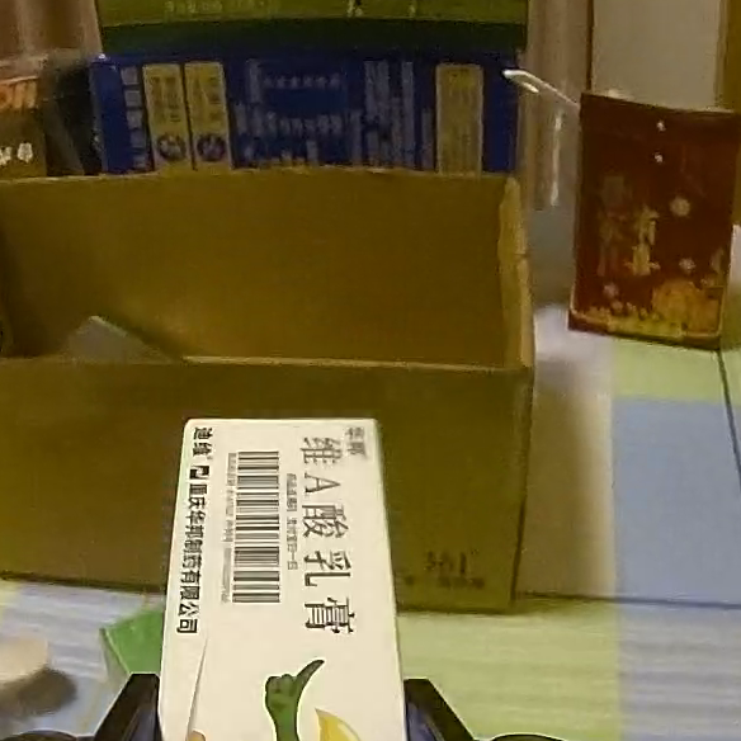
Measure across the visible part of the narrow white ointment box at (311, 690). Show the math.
Actual size ~ 3.4 cm
Endpoints: (158, 692), (403, 689)
Apparent size = sqrt((403 - 158)**2 + (692 - 689)**2) = 245 px
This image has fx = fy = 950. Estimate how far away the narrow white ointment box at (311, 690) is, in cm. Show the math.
Depth = focal length * actual size / apparent size = 950 * 3.4 / 245 = 13.2 cm
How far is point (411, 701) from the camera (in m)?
0.127
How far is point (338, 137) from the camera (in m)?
0.571
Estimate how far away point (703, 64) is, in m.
0.706
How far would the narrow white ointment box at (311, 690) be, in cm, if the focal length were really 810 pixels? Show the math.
Depth = focal length * actual size / apparent size = 810 * 3.4 / 245 = 11.2 cm
